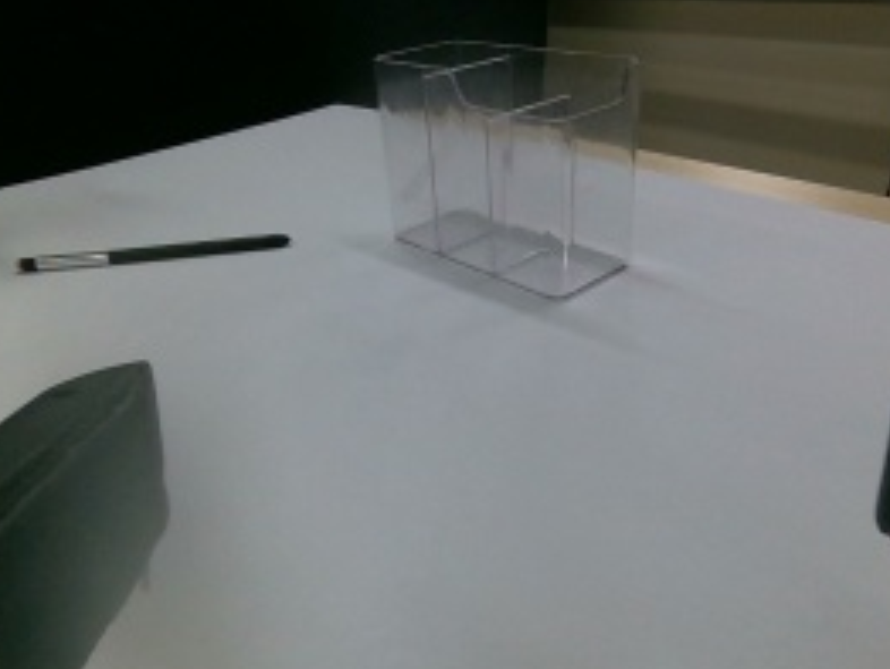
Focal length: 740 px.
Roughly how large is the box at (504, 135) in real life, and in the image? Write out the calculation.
Actual size ≈ 12.1 cm
Edge pixels: (498, 277), (508, 47)
Apparent size = √((508 − 498)² + (277 − 47)²) = 230 px
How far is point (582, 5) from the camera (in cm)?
160.7
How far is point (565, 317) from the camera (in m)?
0.331
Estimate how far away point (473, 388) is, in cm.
28.6
